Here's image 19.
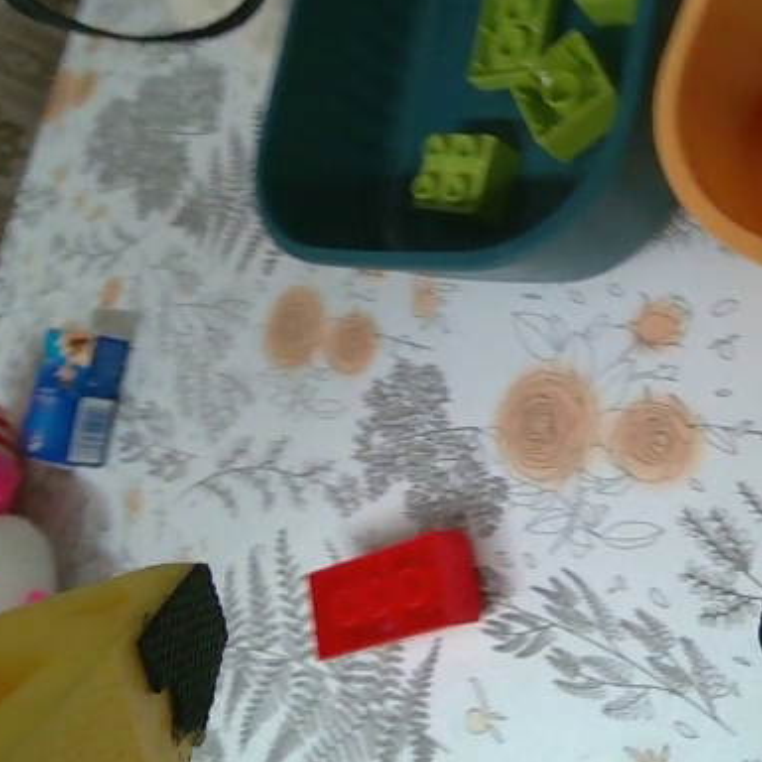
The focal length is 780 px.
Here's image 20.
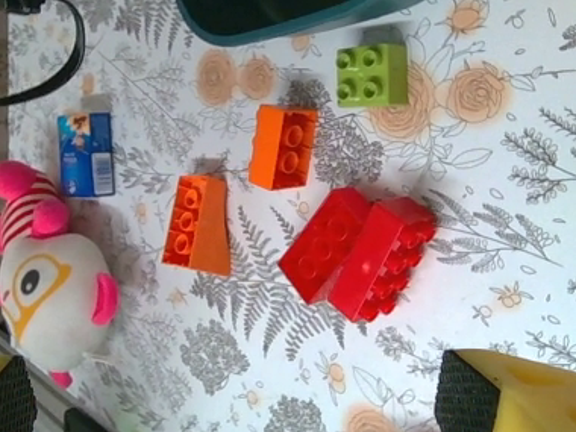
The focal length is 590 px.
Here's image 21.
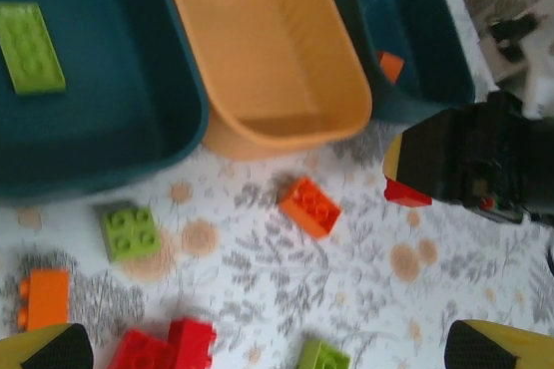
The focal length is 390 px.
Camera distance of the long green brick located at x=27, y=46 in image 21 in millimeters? Measured from the camera, the long green brick located at x=27, y=46 in image 21 is 265mm away.
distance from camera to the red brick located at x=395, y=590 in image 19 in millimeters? The scene depth at the red brick located at x=395, y=590 in image 19 is 271mm.
